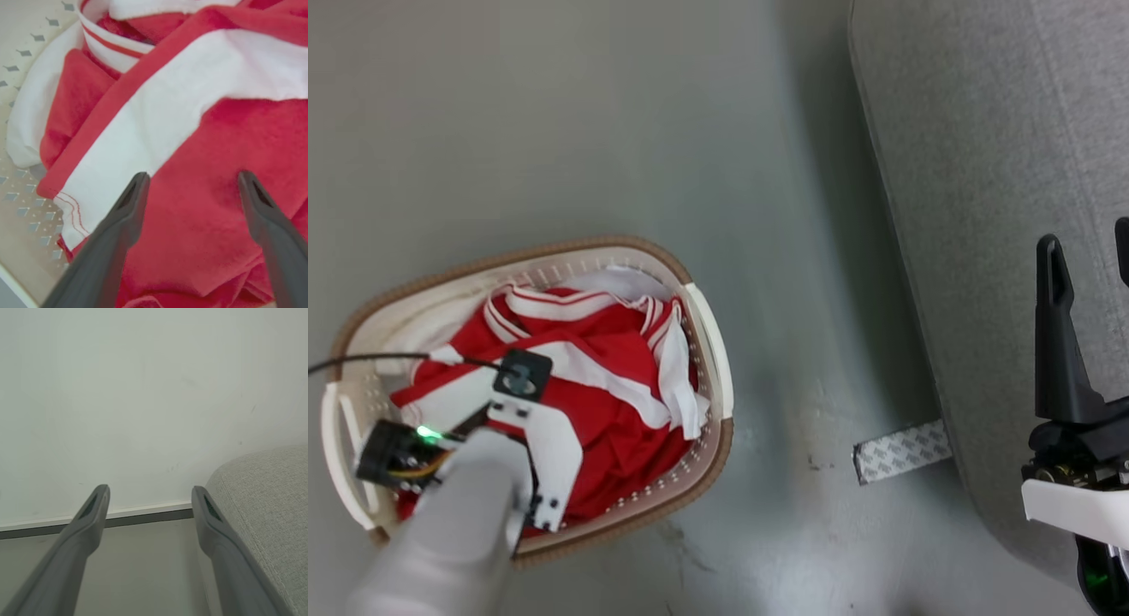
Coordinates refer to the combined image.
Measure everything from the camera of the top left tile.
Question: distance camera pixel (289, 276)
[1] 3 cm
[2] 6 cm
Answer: [2]

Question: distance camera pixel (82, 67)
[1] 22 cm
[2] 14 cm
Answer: [2]

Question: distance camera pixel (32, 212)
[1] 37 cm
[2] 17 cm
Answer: [2]

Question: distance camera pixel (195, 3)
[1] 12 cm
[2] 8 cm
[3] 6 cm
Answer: [1]

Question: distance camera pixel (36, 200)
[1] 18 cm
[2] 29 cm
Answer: [1]

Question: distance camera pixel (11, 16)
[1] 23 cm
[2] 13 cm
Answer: [2]

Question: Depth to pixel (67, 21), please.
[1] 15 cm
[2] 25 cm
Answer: [1]

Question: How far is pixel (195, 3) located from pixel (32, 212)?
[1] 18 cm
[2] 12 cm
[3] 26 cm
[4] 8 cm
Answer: [1]

